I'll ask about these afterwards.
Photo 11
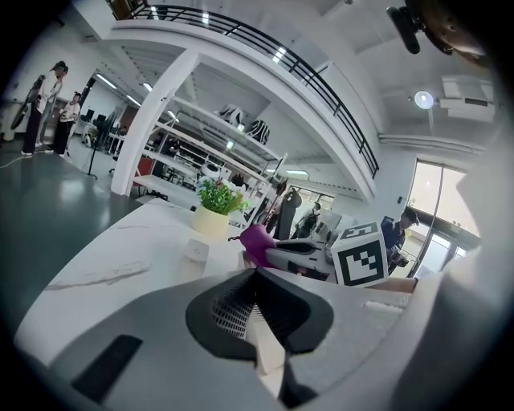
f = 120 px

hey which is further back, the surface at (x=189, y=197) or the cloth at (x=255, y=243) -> The surface at (x=189, y=197)
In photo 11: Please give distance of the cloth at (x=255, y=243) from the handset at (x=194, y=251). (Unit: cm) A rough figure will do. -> 12 centimetres
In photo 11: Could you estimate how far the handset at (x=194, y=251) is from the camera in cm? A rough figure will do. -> 21 centimetres
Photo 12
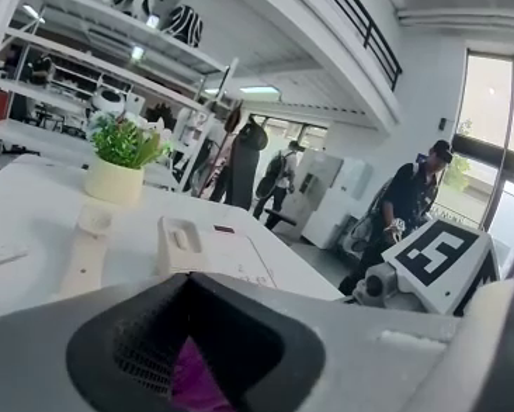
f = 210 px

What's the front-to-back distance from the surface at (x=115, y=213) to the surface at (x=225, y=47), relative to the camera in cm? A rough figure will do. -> 274 centimetres
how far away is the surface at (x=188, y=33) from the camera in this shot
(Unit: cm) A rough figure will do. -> 136 centimetres
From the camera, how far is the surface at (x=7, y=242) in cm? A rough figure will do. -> 14 centimetres
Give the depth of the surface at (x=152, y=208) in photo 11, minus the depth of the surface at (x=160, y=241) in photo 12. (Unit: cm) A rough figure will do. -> 7 centimetres
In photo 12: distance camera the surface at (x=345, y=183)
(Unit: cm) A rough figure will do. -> 383 centimetres
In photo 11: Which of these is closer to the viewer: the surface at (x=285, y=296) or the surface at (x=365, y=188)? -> The surface at (x=285, y=296)
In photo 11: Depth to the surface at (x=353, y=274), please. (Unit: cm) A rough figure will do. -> 11 centimetres
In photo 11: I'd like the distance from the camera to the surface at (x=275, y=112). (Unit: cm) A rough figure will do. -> 206 centimetres
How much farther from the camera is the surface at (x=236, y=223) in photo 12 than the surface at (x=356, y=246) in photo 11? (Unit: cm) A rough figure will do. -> 50 centimetres
